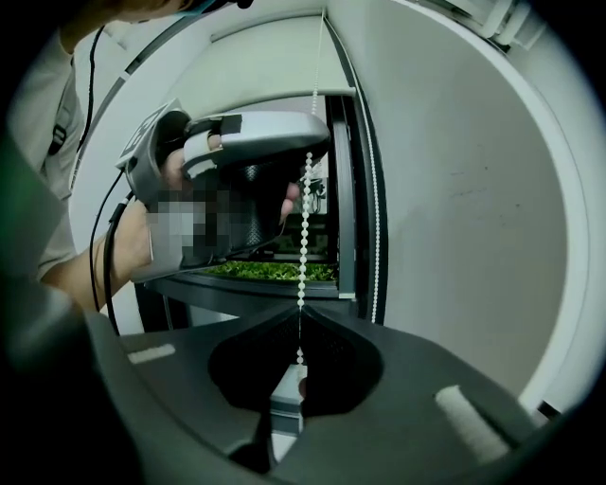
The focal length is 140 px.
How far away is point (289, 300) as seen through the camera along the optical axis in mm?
282

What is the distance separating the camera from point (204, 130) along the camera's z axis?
0.087 metres

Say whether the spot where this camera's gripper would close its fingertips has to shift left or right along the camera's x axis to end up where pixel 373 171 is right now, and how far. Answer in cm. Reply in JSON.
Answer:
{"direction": "right", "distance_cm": 13.0}

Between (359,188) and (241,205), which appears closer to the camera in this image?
(241,205)

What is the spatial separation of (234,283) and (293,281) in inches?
5.25

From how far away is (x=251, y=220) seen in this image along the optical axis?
0.126m

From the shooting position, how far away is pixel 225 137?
0.084 metres

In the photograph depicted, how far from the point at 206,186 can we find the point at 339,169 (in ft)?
0.806

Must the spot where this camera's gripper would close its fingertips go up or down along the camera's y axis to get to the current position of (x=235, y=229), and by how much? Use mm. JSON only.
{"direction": "up", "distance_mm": 61}

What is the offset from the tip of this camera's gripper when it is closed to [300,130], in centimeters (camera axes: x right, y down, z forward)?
(0.4, -13.8, -0.9)

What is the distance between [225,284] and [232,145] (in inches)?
11.84

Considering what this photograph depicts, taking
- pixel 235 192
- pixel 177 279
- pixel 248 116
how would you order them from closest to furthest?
1. pixel 248 116
2. pixel 235 192
3. pixel 177 279

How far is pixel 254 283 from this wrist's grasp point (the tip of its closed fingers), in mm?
214

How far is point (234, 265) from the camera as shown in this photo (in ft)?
2.587

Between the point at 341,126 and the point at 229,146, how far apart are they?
0.976 ft

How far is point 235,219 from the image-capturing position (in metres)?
0.123

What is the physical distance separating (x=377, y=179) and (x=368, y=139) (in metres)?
0.084

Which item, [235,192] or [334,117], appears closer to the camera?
[235,192]

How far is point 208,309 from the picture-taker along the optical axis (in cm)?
30.7

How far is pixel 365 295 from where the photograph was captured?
0.794 feet

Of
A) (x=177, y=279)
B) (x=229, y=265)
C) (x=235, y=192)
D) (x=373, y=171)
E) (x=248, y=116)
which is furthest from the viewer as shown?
(x=229, y=265)

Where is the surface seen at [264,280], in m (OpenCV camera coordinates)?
(-0.088, 0.093, 0.300)

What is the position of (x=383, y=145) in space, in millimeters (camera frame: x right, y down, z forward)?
(139, -163, 207)

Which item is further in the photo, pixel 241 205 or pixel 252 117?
pixel 241 205

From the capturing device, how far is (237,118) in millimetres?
85

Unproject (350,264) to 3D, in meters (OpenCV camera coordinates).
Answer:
(0.087, 0.050, 0.261)

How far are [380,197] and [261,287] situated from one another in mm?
287
